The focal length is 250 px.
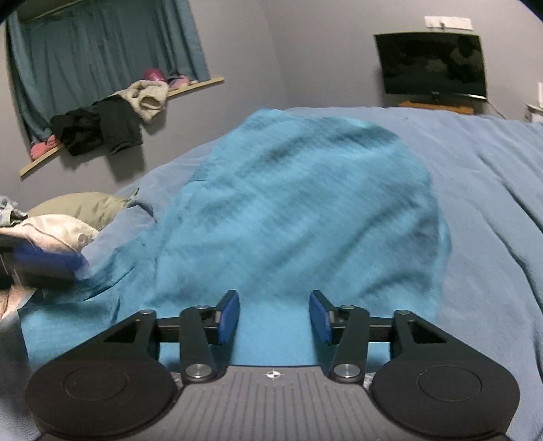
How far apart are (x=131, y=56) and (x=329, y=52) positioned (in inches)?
67.38

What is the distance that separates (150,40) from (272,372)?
257.4cm

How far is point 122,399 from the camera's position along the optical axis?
4.2 cm

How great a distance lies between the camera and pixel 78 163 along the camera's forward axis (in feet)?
4.608

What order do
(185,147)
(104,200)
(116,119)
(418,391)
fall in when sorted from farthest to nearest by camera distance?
(185,147)
(116,119)
(104,200)
(418,391)

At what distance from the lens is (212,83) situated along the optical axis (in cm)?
184.3

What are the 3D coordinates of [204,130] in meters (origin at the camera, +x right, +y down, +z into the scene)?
(-0.593, -0.916, 1.948)

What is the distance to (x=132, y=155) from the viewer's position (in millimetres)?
1647

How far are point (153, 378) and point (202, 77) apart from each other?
2283mm

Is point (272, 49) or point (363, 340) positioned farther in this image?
point (272, 49)

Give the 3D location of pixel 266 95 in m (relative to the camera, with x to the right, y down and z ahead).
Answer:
(-0.072, -1.366, 2.141)

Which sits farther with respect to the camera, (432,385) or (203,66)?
(203,66)

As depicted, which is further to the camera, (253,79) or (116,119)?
(253,79)

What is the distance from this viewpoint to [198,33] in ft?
5.188

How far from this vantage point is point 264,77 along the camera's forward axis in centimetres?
205.9

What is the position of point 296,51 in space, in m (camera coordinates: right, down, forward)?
(0.204, -1.715, 1.851)

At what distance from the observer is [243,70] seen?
6.361 feet

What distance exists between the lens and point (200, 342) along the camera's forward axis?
2.76 inches

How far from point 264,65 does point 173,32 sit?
92.9 centimetres

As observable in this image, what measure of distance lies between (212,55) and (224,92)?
1.255 feet

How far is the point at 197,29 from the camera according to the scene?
155.7 centimetres

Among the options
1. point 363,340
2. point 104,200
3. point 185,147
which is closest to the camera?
point 363,340
